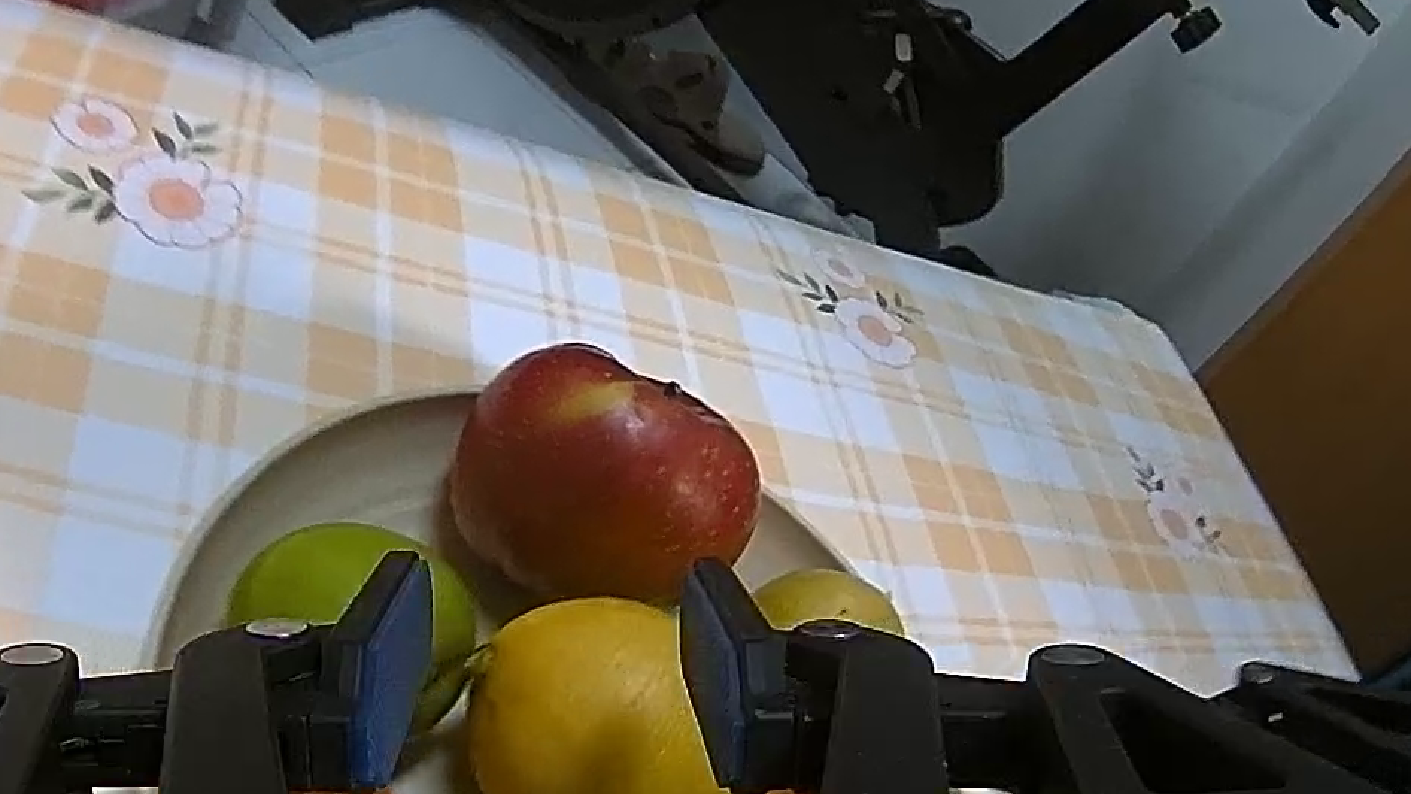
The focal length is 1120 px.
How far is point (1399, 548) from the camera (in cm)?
68.4
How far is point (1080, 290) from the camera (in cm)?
136.3
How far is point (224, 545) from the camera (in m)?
0.217
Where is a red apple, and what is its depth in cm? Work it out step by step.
Position in the image: (595, 481)
Edge pixels: (465, 423), (742, 550)
Span in the image = sqrt((742 - 465)**2 + (550 - 423)**2) = 305 px
Actual span ~ 6.8 cm
Distance = focal length * actual span / span in the image = 1120 * 6.8 / 305 = 25.0 cm
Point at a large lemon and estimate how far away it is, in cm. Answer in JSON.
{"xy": [588, 757], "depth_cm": 19.3}
